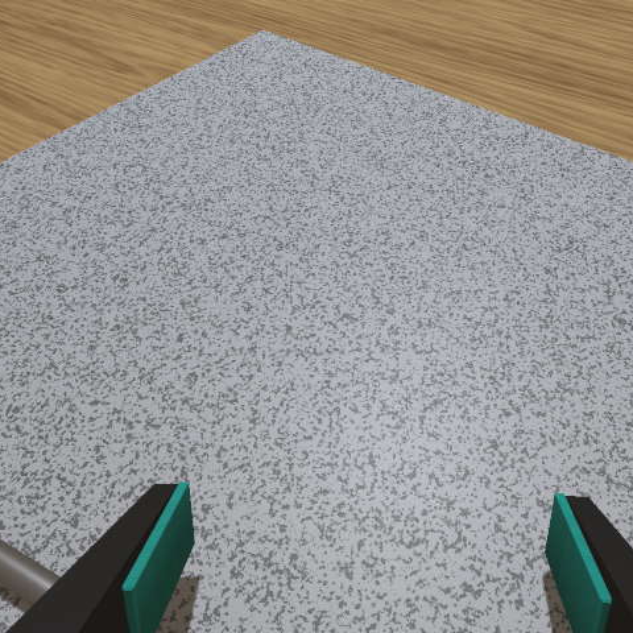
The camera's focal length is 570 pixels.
Question: Do I correct left or right to get aligned with the drill bit?
Answer: left

Question: What distance is pixel 296,106 from the robot's fingertips (millimetres)? Digits only.
Answer: 212

Question: so is pixel 612,468 left of the tool tip or what
Answer yes or no.
Answer: no

Question: Aligning with pixel 29,58. Lateral correction? Vertical correction (millimetres)? Digits only. Use signs: + is right and down.
Answer: -195, -113

Question: up or down in the cam view to aim at the drill bit
Answer: down

Question: Moving forward 10 mm along where it's aimed, does the hand stay short of pixel 612,468? Answer yes or no.
Answer: yes

Question: Tell me how much farther the gripper must advance to line up with pixel 29,58. Give it in millimetres. Digits only.
Answer: 242

